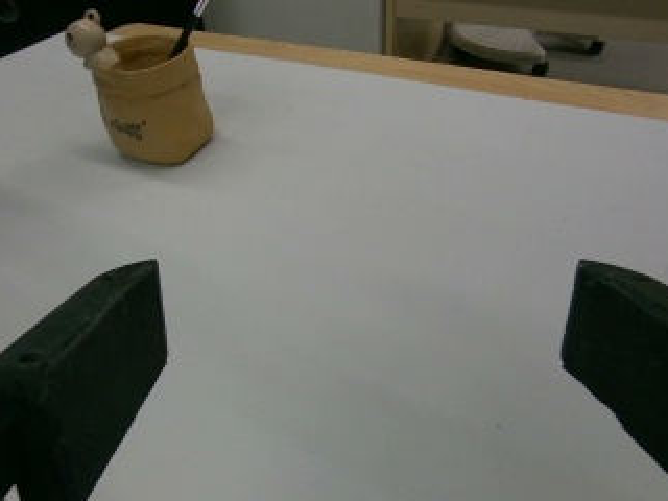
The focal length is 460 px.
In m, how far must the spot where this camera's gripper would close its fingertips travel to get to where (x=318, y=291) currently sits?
0.14

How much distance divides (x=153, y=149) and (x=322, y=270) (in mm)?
174

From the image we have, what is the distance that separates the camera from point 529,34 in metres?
1.77

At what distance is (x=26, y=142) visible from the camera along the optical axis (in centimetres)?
39.4

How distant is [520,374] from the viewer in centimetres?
21.0

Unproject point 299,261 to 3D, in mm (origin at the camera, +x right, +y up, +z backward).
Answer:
(-21, -7, -270)

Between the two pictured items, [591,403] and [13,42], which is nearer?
[591,403]

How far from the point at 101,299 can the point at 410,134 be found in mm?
323

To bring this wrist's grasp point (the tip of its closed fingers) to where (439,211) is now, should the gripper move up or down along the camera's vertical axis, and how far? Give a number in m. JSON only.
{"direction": "up", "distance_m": 0.032}

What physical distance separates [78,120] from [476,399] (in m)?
0.42

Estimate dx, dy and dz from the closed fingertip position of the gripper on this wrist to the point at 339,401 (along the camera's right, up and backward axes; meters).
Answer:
(-0.004, -0.062, -0.093)

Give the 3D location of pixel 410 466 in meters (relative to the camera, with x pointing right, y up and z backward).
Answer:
(0.031, -0.087, -0.183)

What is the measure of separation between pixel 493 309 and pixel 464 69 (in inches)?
13.48

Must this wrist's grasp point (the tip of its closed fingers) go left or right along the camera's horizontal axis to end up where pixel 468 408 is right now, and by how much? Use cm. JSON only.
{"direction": "right", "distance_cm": 5.3}

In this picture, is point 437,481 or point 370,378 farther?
point 370,378

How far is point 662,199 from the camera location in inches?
11.54

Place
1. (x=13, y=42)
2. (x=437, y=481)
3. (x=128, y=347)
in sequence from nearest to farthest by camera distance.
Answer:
(x=128, y=347)
(x=437, y=481)
(x=13, y=42)

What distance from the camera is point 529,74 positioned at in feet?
5.85

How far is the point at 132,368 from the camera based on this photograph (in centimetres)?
8.1

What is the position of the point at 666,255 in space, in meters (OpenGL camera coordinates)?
(0.187, -0.003, -0.258)

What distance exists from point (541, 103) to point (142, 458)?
0.39 meters

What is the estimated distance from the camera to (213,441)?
0.19 meters

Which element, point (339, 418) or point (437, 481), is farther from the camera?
point (339, 418)

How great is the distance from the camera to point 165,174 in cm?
34.5

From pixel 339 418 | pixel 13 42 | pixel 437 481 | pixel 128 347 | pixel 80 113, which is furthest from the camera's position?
pixel 13 42

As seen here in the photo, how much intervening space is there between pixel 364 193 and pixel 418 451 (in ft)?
0.58

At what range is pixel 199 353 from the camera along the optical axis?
0.746ft
